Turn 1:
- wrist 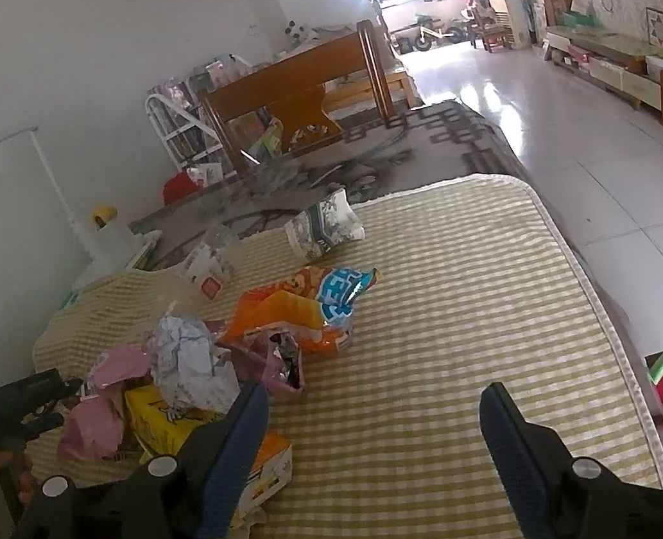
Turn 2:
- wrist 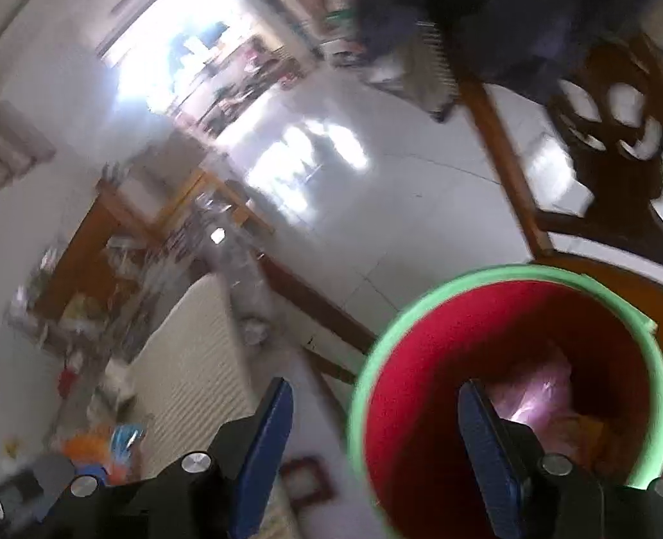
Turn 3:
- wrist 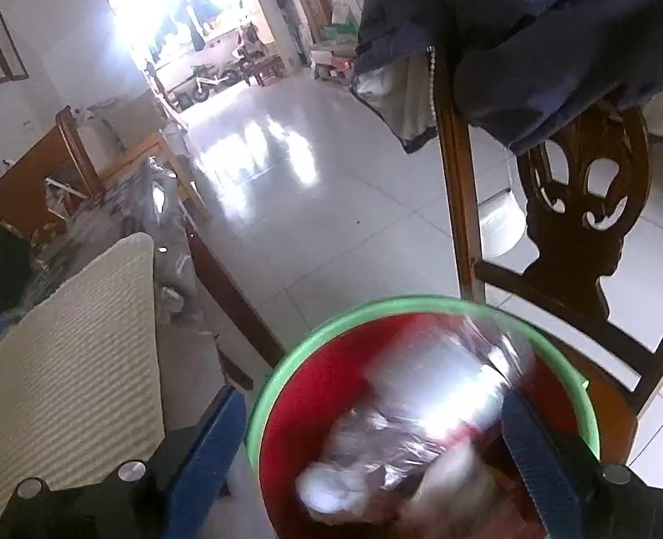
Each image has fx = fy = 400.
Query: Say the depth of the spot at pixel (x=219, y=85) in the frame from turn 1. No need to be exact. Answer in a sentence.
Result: The camera's distance to the spot at pixel (x=219, y=85) in the frame from turn 1 comes out to 1.55 metres.
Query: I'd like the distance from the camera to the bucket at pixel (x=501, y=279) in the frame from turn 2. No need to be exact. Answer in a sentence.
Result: In camera coordinates, the bucket at pixel (x=501, y=279) in the frame from turn 2 has a depth of 0.32 metres.
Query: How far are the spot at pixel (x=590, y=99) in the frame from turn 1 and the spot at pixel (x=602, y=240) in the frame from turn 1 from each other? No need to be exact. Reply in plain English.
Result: Straight-line distance, the spot at pixel (x=590, y=99) in the frame from turn 1 to the spot at pixel (x=602, y=240) in the frame from turn 1: 1.72 metres.
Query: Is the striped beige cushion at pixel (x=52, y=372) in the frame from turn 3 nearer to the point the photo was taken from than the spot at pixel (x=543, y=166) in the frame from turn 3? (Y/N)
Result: Y
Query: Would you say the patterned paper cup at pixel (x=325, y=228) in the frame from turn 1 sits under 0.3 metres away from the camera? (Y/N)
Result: N
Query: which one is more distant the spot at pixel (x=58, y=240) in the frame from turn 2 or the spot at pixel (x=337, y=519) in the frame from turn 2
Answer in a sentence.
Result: Seen from the camera, of the spot at pixel (x=58, y=240) in the frame from turn 2 and the spot at pixel (x=337, y=519) in the frame from turn 2 the further one is the spot at pixel (x=58, y=240) in the frame from turn 2.
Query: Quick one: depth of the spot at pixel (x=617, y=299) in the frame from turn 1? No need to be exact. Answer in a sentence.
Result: The depth of the spot at pixel (x=617, y=299) in the frame from turn 1 is 1.05 metres.
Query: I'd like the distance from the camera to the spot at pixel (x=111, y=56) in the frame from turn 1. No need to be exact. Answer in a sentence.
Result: Judging by eye, the spot at pixel (x=111, y=56) in the frame from turn 1 is 1.03 metres from the camera.
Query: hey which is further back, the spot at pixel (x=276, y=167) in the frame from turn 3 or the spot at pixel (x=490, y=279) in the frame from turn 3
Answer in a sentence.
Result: Of the spot at pixel (x=276, y=167) in the frame from turn 3 and the spot at pixel (x=490, y=279) in the frame from turn 3, the more distant from the viewpoint is the spot at pixel (x=276, y=167) in the frame from turn 3.
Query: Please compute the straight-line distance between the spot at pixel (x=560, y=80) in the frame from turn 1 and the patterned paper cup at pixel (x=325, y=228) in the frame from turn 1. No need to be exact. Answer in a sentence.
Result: Measured point to point, the spot at pixel (x=560, y=80) in the frame from turn 1 and the patterned paper cup at pixel (x=325, y=228) in the frame from turn 1 are 3.37 metres apart.
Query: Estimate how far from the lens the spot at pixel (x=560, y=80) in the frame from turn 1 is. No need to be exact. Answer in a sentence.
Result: The camera sees the spot at pixel (x=560, y=80) in the frame from turn 1 at a depth of 2.69 metres.
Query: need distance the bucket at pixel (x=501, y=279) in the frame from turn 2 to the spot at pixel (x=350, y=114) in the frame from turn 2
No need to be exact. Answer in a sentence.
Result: The actual distance between the bucket at pixel (x=501, y=279) in the frame from turn 2 and the spot at pixel (x=350, y=114) in the frame from turn 2 is close to 2.69 metres.
